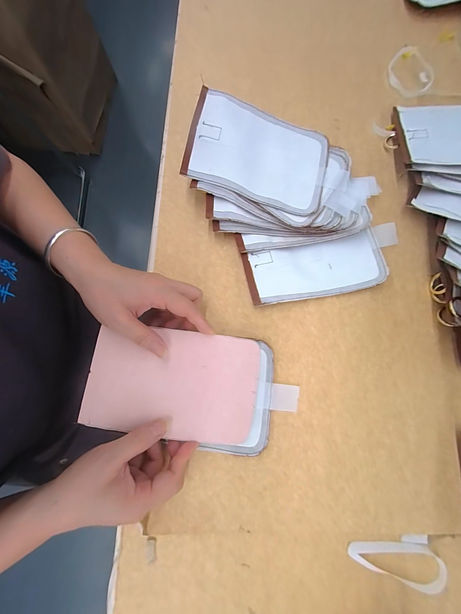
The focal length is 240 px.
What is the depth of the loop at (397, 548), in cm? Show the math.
Endpoints: (349, 543), (446, 586)
Physical size ≈ 11.6 cm
Size in pixels = sqrt((446 - 349)^2 + (586 - 543)^2) = 106 px
Depth = focal length * physical size / size in pixels = 240 * 11.6 / 106 = 26.3 cm
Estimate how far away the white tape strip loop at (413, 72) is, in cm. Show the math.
Endpoints: (410, 45), (410, 98)
Physical size ≈ 8.4 cm
Size in pixels = 98 - 45 = 53 px
Depth = focal length * physical size / size in pixels = 240 * 8.4 / 53 = 38.0 cm
